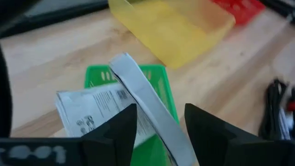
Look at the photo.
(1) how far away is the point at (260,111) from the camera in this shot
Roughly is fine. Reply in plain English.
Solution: Around 11 inches.
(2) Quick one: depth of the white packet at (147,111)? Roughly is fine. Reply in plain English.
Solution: I'd say 4 inches.
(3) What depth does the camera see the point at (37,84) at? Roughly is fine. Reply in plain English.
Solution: That's 10 inches.
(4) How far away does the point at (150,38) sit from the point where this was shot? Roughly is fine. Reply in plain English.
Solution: Somewhere near 12 inches.
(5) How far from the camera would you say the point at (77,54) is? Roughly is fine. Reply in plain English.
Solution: It's 11 inches away.
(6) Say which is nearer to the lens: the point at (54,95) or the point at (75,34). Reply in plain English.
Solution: The point at (54,95) is closest.
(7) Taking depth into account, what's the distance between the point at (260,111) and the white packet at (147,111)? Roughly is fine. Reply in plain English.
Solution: About 11 inches, straight-line.
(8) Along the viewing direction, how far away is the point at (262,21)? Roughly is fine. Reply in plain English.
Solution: It's 19 inches away.
